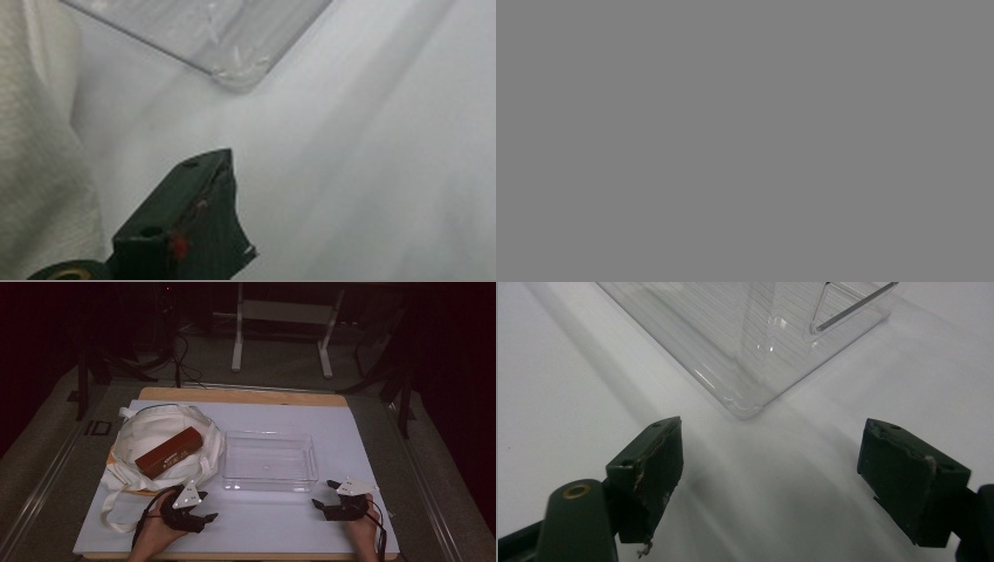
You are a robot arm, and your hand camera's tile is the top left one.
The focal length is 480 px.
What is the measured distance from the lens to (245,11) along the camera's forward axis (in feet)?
0.614

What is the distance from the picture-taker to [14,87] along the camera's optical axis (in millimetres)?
115

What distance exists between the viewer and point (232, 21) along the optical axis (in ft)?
0.609

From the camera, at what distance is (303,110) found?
0.160 m

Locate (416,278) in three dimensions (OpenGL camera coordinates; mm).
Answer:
(45, -38, -123)

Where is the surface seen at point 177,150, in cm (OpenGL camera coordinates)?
(-2.2, -0.3, -15.9)

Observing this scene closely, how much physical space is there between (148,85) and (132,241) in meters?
0.112

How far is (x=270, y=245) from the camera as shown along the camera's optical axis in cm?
13.6

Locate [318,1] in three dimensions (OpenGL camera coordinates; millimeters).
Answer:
(28, 53, -186)

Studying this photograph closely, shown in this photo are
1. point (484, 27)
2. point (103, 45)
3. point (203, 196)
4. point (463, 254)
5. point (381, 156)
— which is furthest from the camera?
point (103, 45)

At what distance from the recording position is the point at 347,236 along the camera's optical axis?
0.133 meters

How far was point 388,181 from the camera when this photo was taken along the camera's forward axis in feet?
0.460

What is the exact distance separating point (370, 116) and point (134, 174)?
0.076 m

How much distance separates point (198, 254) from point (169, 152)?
0.083 m

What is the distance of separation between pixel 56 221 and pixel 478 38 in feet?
0.481

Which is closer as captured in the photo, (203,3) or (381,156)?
(381,156)

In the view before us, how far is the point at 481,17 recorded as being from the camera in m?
0.169

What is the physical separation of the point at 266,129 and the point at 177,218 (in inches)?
3.34

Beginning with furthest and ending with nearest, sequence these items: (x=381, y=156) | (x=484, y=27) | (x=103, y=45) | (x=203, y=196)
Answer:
(x=103, y=45) → (x=484, y=27) → (x=381, y=156) → (x=203, y=196)

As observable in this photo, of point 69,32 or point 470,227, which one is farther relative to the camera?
point 69,32

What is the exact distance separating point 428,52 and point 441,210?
0.061 metres

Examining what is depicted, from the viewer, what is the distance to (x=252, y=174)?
150 millimetres
